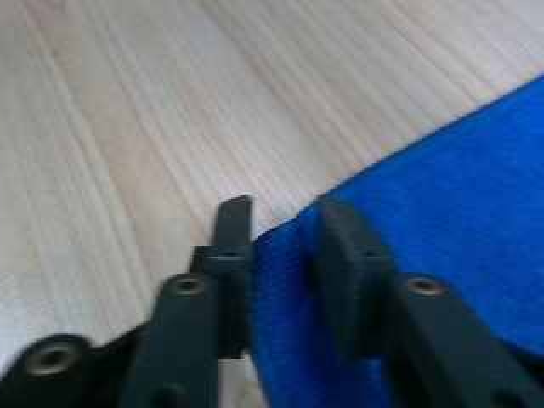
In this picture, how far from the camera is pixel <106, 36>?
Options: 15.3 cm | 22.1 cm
15.3 cm
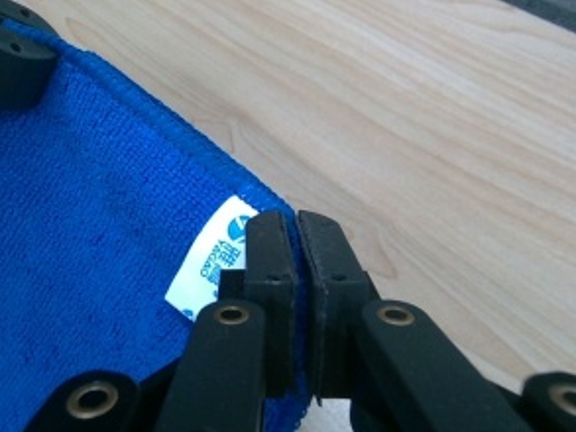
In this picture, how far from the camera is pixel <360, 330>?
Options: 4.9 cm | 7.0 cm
7.0 cm
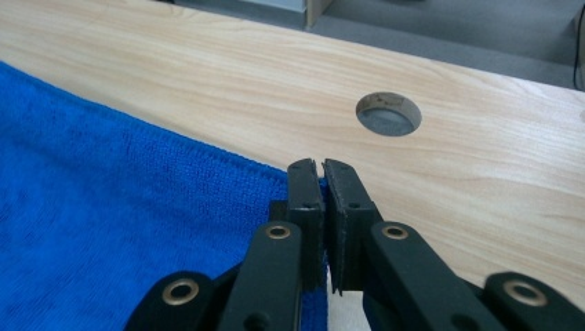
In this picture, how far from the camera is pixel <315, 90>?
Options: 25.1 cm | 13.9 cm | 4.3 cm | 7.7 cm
25.1 cm
